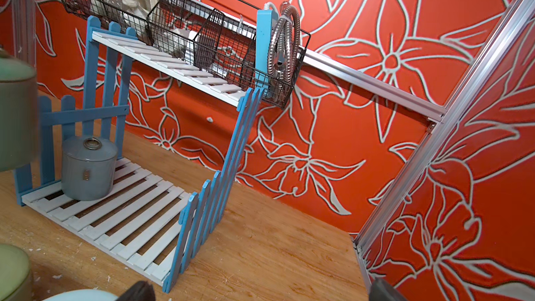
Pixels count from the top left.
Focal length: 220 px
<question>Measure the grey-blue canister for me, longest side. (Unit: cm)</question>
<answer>11.0</answer>
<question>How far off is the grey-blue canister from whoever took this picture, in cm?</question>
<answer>38.0</answer>
